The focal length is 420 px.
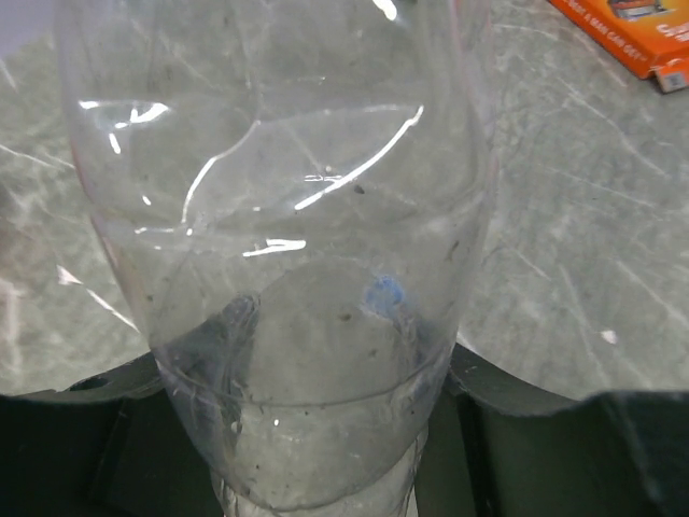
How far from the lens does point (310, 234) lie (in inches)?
13.22

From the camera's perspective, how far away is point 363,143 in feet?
1.190

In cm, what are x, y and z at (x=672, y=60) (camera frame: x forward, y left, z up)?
(36.0, -28.4, 17.3)

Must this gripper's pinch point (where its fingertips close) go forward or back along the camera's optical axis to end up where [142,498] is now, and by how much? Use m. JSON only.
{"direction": "back", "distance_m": 0.076}

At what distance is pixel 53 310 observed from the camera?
0.993ft

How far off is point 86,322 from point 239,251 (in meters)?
0.119

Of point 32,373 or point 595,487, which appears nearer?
point 595,487

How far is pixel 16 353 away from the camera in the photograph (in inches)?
11.36

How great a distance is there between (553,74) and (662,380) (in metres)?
0.278

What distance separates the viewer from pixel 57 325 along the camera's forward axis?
297 mm

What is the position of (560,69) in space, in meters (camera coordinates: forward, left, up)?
(0.389, -0.202, 0.179)

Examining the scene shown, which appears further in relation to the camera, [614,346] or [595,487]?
[614,346]

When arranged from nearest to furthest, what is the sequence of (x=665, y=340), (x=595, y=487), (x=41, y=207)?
(x=595, y=487) → (x=665, y=340) → (x=41, y=207)

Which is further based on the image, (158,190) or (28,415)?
(158,190)

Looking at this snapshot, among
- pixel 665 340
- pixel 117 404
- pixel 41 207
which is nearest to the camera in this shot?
pixel 117 404

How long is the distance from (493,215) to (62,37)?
48.9 cm

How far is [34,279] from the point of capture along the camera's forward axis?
31.6 cm

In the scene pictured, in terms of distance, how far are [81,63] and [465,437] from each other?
525mm

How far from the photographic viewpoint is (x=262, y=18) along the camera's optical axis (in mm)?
374

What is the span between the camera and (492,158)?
1.145ft

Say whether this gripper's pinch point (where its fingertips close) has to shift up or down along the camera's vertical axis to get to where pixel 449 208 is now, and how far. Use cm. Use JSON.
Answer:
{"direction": "up", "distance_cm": 6.1}

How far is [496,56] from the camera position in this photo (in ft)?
1.320

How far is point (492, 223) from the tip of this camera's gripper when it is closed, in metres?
0.207

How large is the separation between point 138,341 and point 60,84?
0.309 m

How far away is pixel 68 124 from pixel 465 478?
18.31 inches

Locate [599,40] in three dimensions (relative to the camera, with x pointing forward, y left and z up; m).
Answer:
(0.397, -0.244, 0.210)

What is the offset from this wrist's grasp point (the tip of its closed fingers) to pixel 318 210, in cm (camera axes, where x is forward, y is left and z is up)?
(19.3, 1.4, 5.9)
